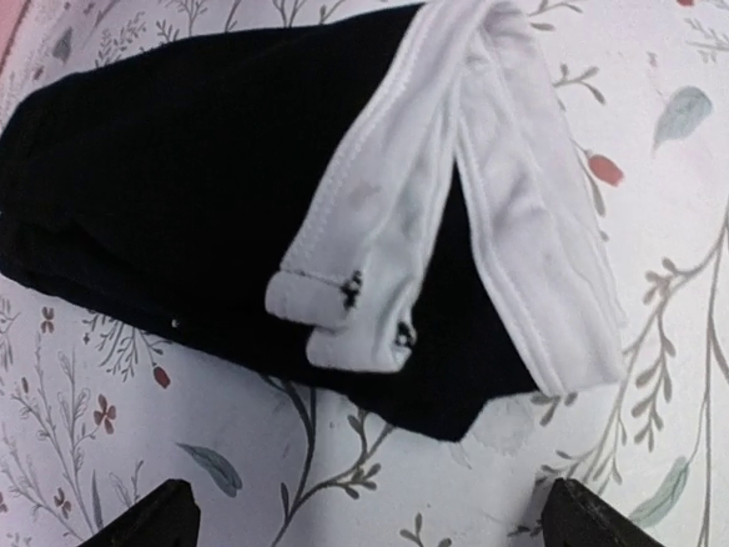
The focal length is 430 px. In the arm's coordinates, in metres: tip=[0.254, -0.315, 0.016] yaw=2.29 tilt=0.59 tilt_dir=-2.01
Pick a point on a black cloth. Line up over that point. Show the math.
Black cloth: pixel (152, 180)
Going straight down, the gripper lands at: (384, 490)
Error right in the picture: about -0.056 m
Error up in the picture: about 0.082 m
Picture right, in the arm's axes = (cos(yaw), sin(yaw)) = (cos(2.29), sin(2.29)) = (-0.659, 0.752)
Picture up, in the arm's axes = (-sin(yaw), cos(yaw)) = (-0.752, -0.659)
Move = error right * picture right + error up * picture up = -0.056 * (-0.659, 0.752) + 0.082 * (-0.752, -0.659) = (-0.025, -0.096) m
Goal = tip + move = (0.254, -0.315) + (-0.025, -0.096) = (0.229, -0.411) m
Distance to move = sqrt((-0.025)^2 + (-0.096)^2) = 0.099 m
Lined up already (within 0.02 m)? 0.099 >= 0.02, so no
